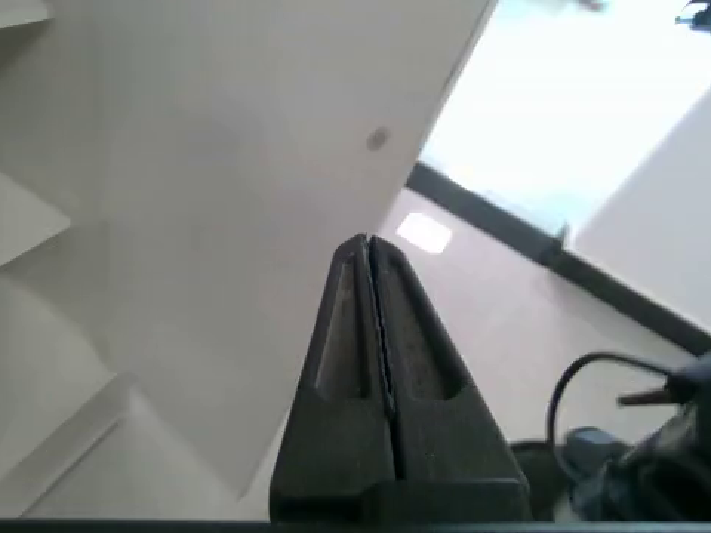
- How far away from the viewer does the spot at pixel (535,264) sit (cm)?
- Approx. 131.2 cm
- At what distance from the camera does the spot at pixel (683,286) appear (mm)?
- Approx. 1144 mm
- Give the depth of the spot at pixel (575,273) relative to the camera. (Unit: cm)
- Approx. 126.2 cm
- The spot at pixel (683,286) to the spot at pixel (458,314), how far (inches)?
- Approx. 20.9 in
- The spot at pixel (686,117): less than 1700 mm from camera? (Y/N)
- Y
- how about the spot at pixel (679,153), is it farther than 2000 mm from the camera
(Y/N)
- N
